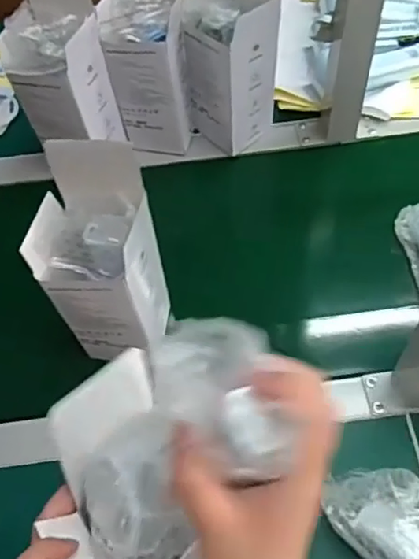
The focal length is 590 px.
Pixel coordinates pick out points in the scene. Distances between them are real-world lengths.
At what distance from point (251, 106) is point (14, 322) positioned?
601 mm

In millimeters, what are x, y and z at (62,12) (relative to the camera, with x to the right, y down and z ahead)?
(-148, -270, 582)

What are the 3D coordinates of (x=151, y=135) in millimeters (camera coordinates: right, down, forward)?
(-70, -174, 703)

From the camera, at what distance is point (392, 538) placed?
0.455 metres

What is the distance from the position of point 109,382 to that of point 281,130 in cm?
49.8

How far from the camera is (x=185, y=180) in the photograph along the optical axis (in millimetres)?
798

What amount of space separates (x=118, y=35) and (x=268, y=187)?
298mm

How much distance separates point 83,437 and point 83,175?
21.6cm

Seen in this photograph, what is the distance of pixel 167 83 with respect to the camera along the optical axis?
63.3cm

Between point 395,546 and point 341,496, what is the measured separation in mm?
54

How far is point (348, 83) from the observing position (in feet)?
2.145

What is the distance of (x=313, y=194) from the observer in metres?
0.827

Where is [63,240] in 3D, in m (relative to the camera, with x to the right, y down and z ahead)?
(-0.119, -0.032, 0.479)

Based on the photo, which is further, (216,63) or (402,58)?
(402,58)

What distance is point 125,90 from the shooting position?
0.664 m

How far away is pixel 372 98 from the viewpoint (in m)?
0.749

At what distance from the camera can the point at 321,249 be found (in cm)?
94.2

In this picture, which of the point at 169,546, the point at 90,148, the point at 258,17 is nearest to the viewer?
the point at 169,546

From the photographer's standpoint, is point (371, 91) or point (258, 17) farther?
point (371, 91)

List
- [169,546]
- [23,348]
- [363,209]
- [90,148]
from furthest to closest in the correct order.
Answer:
1. [23,348]
2. [363,209]
3. [90,148]
4. [169,546]

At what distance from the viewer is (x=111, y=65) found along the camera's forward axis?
2.079ft

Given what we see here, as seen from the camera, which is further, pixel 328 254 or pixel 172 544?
pixel 328 254

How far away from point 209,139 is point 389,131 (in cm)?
22.6
